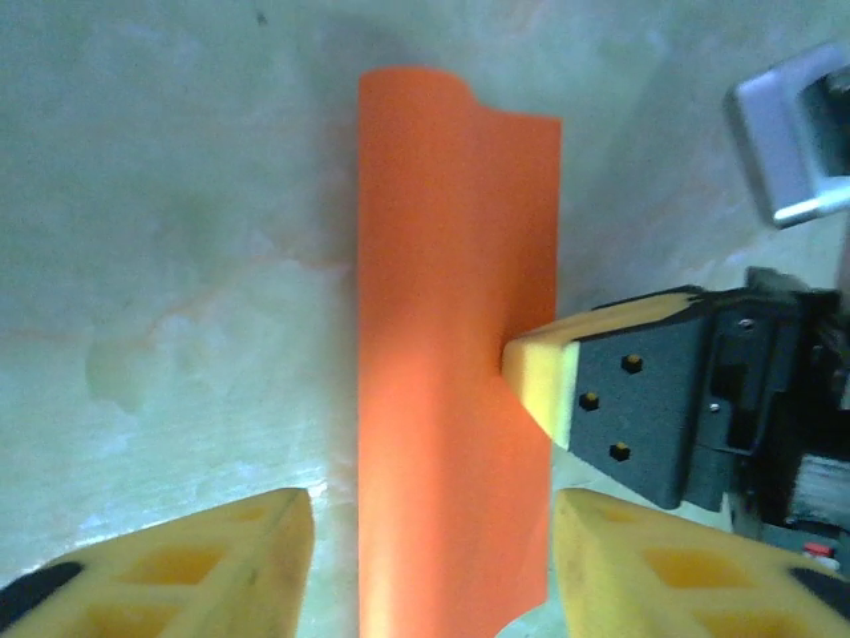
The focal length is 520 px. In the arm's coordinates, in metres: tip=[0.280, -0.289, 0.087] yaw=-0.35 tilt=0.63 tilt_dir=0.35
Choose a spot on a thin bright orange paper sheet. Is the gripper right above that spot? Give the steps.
Thin bright orange paper sheet: pixel (453, 372)
Spot straight below the gripper: (314, 389)
Gap right in the image ~ 0.043 m
Gap up in the image ~ 0.003 m
Image right, in the arm's axes = (cos(yaw), sin(yaw)) = (cos(-0.35), sin(-0.35)) = (0.939, -0.343)
Image up, in the arm's axes = (-sin(yaw), cos(yaw)) = (0.343, 0.939)
Move = gap right * image right + gap up * image up = 0.043 * (0.939, -0.343) + 0.003 * (0.343, 0.939) = (0.041, -0.012) m
Goal = tip + move = (0.280, -0.289) + (0.041, -0.012) = (0.321, -0.301) m
Length of the move = sqrt(0.041**2 + (-0.012)**2) = 0.043 m
Lined up (within 0.02 m)? 0.043 >= 0.02, so no
